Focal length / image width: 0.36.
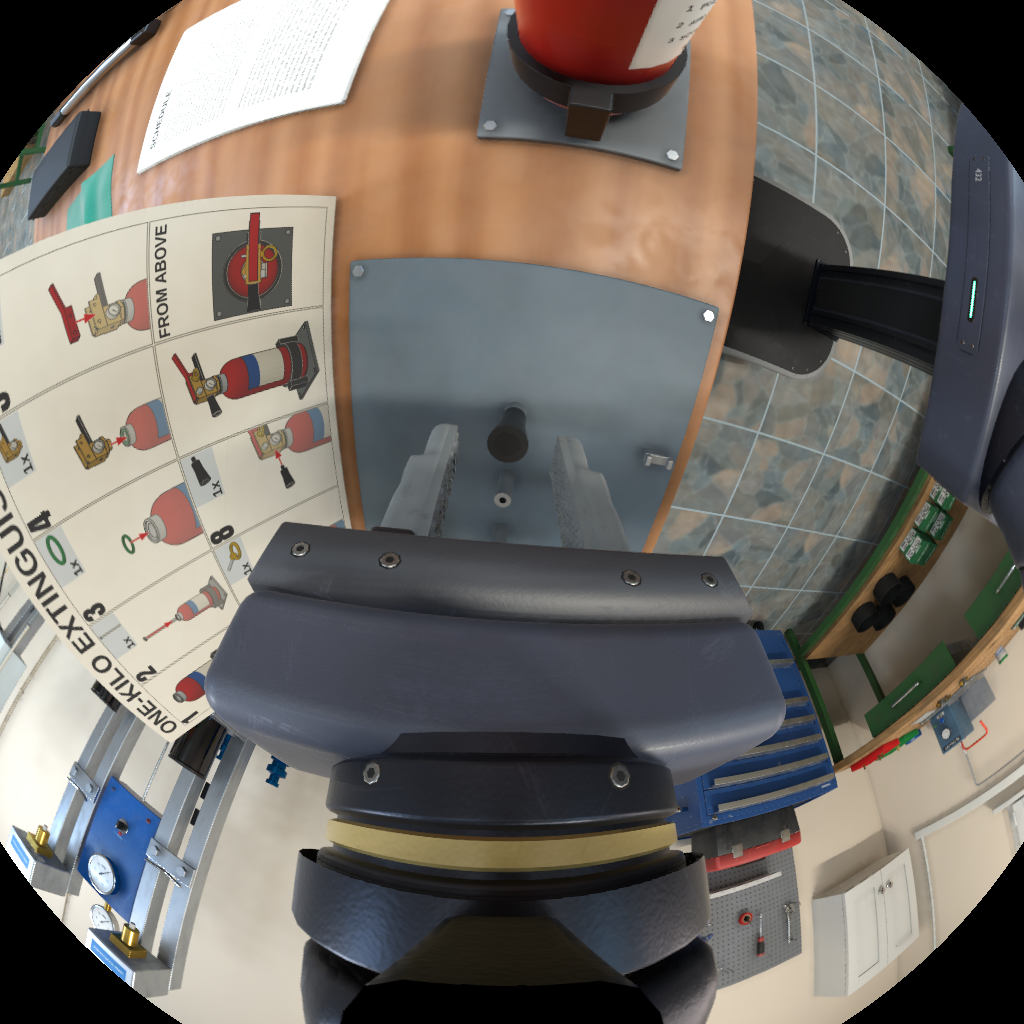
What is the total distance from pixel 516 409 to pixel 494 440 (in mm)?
43

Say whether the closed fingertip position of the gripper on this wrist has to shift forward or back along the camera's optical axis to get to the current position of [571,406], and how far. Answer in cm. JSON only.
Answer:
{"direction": "forward", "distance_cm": 9.9}

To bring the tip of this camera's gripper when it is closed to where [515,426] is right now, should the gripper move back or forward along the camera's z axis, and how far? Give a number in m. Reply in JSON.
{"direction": "forward", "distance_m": 0.049}

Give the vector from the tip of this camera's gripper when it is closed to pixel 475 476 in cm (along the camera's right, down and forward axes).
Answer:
(-2.7, -0.1, 14.0)

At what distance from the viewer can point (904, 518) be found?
904 millimetres

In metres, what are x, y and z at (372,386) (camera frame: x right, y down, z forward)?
(-0.109, -0.098, 0.263)

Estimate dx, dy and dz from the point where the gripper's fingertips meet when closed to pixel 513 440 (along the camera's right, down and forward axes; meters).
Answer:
(0.004, -0.014, 0.053)

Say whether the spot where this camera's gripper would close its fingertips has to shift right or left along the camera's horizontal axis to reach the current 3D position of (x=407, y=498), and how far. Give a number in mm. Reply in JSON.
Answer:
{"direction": "left", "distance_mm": 29}

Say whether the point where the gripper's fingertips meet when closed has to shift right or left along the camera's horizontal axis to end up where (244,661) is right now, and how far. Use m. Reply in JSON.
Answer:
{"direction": "left", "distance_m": 0.042}

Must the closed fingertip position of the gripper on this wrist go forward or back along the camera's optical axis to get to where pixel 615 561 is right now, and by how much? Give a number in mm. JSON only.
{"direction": "back", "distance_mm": 83}

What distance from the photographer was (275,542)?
70 mm

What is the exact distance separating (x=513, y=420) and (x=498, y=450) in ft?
0.070

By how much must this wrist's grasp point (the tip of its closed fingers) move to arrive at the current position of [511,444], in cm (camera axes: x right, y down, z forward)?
(0.2, -1.2, 5.5)

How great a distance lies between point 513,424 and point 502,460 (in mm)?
24

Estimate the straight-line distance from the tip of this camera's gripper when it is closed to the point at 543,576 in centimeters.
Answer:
9.8

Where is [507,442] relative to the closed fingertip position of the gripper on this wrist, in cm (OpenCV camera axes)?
(0.0, -1.3, 5.4)

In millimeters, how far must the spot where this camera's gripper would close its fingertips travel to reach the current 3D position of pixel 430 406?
135

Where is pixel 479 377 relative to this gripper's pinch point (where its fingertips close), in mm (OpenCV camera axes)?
(-21, -70, 93)

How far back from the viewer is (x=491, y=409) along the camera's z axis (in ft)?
0.878

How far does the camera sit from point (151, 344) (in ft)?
0.421
